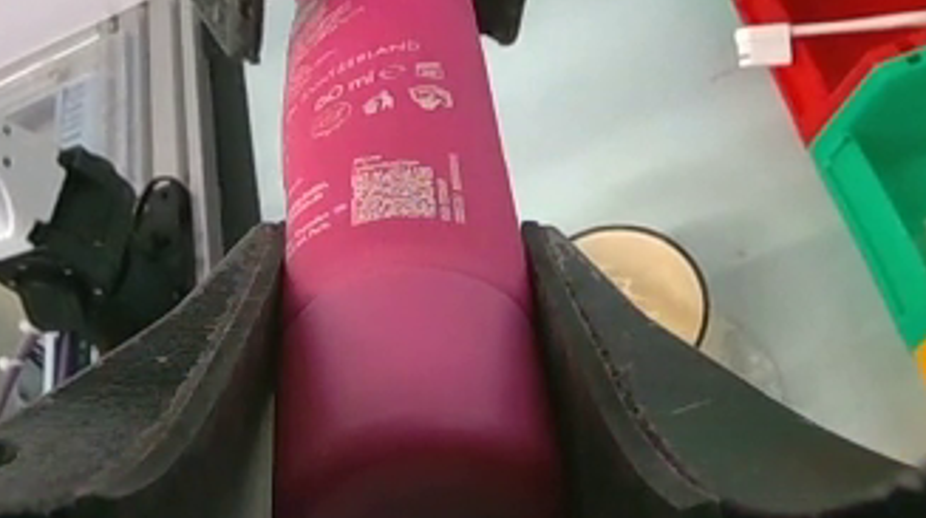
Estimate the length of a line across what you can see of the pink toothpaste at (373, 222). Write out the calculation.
Real size ≈ 2.7 cm
Edges: (287, 222), (516, 222)
Size in the image = 516 - 287 = 229 px
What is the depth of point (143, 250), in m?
0.688
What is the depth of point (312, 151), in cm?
14.2
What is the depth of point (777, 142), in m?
0.618
